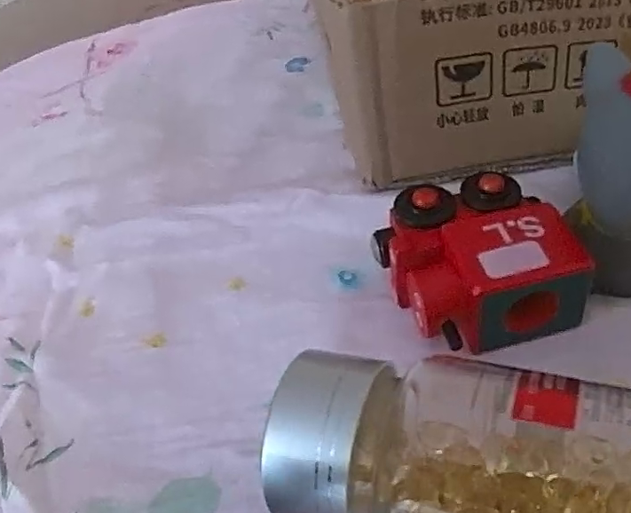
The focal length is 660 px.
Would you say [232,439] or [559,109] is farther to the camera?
[559,109]

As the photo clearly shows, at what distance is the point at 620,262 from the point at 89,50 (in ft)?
1.243

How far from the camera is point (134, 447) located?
0.579 feet

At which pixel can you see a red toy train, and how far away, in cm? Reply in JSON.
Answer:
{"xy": [497, 269], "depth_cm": 17.0}

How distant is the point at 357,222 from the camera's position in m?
0.234

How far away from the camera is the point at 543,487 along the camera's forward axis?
4.32 inches

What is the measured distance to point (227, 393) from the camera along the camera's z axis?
7.34 inches

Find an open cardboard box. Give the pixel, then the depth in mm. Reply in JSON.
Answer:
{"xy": [595, 19], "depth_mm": 208}

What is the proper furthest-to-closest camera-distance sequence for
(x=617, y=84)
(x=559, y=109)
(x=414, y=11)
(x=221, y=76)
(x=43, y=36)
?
1. (x=43, y=36)
2. (x=221, y=76)
3. (x=559, y=109)
4. (x=414, y=11)
5. (x=617, y=84)

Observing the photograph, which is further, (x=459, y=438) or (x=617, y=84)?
(x=617, y=84)

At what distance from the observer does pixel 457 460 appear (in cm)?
11.6

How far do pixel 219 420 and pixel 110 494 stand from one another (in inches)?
1.47

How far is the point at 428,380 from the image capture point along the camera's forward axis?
0.417 ft

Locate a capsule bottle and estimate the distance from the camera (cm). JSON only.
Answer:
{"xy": [497, 480], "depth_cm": 11.3}

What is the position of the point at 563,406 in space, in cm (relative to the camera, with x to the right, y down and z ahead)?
(4.6, 2.7, 11.5)

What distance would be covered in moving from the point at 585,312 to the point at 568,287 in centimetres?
2.2

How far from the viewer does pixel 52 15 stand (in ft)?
1.834

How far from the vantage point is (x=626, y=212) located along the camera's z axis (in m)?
0.160

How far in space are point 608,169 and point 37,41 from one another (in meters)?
0.493

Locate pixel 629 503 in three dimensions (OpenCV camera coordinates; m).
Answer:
(0.056, 0.044, 0.103)
